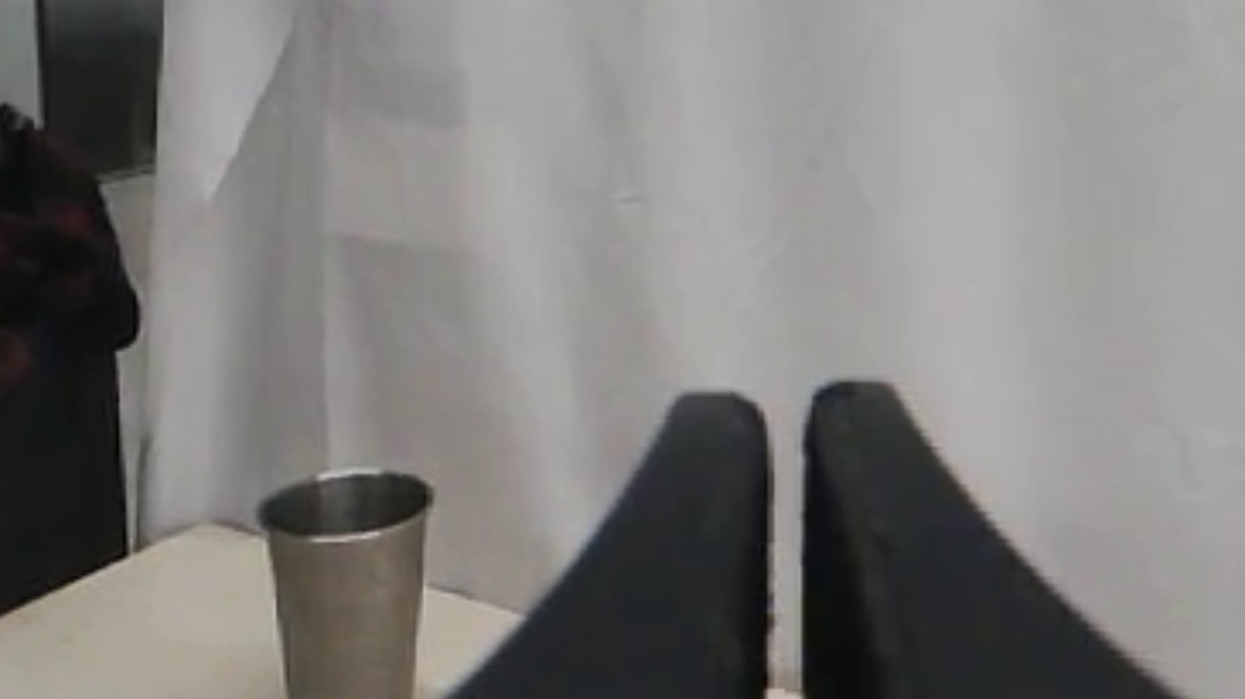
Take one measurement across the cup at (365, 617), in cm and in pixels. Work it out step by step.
True size ≈ 7.2 cm
Edges: (277, 617), (421, 617)
Size in pixels = 421 − 277 = 144 px
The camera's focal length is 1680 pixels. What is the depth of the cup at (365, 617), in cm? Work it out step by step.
Distance = focal length × true size ÷ size in pixels = 1680 × 7.2 ÷ 144 = 84.0 cm
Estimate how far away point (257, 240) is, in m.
1.128
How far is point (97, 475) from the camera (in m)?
1.190
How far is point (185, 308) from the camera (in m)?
1.149
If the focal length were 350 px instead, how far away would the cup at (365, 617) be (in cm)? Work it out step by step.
Distance = focal length × true size ÷ size in pixels = 350 × 7.2 ÷ 144 = 17.5 cm
